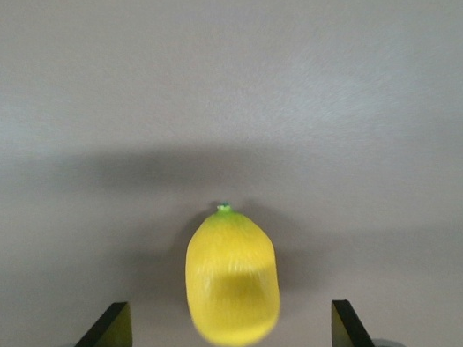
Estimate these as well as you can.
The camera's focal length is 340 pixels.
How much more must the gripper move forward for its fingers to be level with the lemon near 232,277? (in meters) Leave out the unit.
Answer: 0.03
